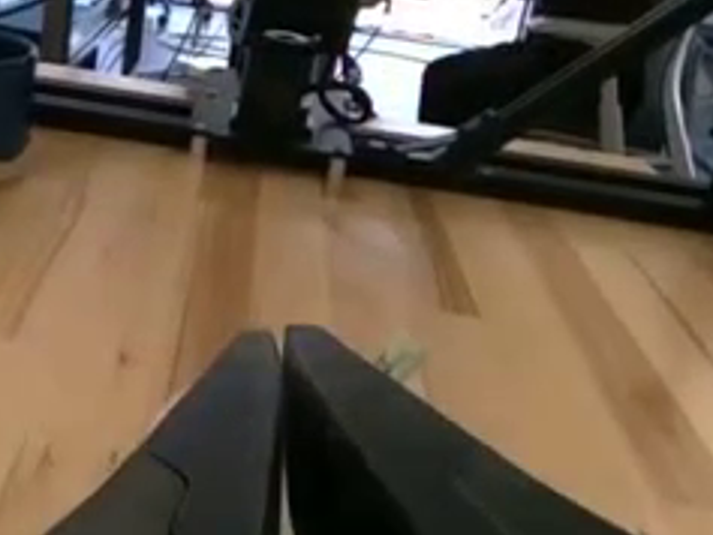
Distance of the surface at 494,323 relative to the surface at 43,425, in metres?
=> It's about 0.278 m.
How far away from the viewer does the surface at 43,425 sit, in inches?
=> Depth: 15.5 in.
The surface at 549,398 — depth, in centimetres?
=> About 51.3 cm from the camera.
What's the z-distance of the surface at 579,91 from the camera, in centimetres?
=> Roughly 79.6 cm from the viewpoint.
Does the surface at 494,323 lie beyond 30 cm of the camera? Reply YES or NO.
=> YES.
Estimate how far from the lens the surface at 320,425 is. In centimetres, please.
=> It's 8.6 cm away.
